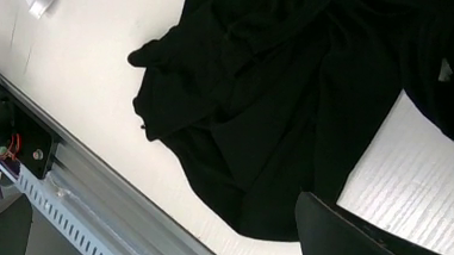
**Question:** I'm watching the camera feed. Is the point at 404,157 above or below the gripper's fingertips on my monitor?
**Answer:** above

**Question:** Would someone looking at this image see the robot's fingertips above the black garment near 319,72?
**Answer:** nope

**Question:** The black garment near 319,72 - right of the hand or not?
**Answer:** yep

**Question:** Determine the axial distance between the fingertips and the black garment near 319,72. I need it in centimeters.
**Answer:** 17.5 centimetres

